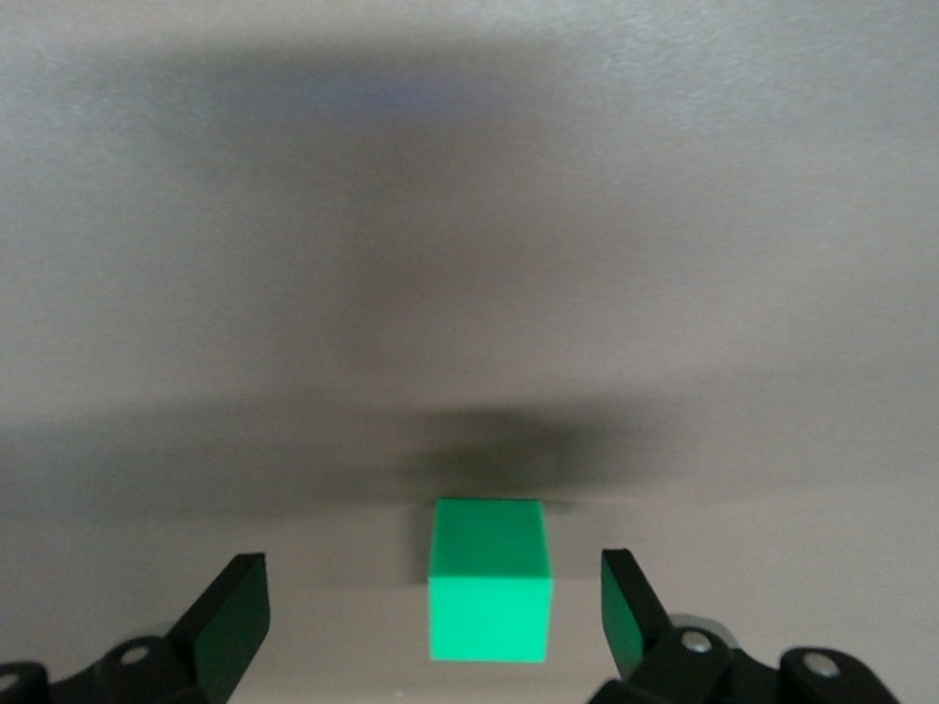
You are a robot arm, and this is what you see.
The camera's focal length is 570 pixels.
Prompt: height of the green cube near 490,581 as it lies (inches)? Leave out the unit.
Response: 1.5

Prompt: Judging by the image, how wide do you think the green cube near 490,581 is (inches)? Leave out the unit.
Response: 1.4

